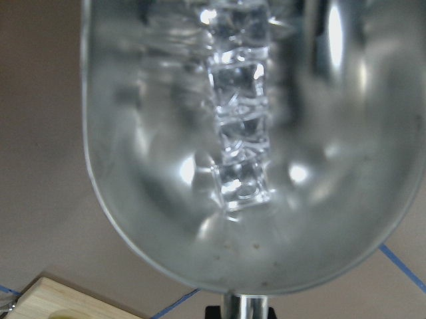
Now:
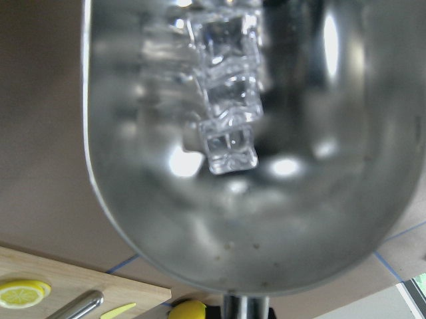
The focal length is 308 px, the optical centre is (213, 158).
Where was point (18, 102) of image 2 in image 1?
[79, 136]
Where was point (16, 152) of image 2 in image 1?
[74, 183]
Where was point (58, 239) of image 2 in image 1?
[105, 276]
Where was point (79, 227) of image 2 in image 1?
[124, 264]
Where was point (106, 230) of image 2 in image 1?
[149, 268]
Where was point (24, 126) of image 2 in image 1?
[82, 158]
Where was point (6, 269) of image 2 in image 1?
[56, 305]
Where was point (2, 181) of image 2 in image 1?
[61, 211]
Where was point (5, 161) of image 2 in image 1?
[65, 191]
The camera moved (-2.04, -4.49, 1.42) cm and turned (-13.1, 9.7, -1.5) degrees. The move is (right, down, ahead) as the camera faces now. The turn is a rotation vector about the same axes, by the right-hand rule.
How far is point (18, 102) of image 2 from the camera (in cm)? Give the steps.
Match in image 1: (79, 136)
Lens distortion: small
With the camera's turn undone = (79, 136) rotated by (13.1, -9.7, 1.5) degrees = (4, 52)
Shift in y = 52 − 102 = -50 px
Pixels from centre = 52 − 158 = -106 px
Depth = (focal length × move down − pixels from centre × move ahead) / shift = (308 × (-4.49) − (-106) × 1.42) / (-50) = (-1382.92 − (-150.52)) / (-50) = -1232.4 / (-50) = 24.6 cm
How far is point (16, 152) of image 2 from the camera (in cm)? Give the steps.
Match in image 1: (74, 183)
Lens distortion: small
With the camera's turn undone = (74, 183) rotated by (13.1, -9.7, 1.5) degrees = (4, 106)
Shift in y = 106 − 152 = -46 px
Pixels from centre = 106 − 158 = -52 px
Depth = (focal length × move down − pixels from centre × move ahead) / shift = (308 × (-4.49) − (-52) × 1.42) / (-46) = (-1382.92 − (-73.84)) / (-46) = -1309.08 / (-46) = 28.5 cm
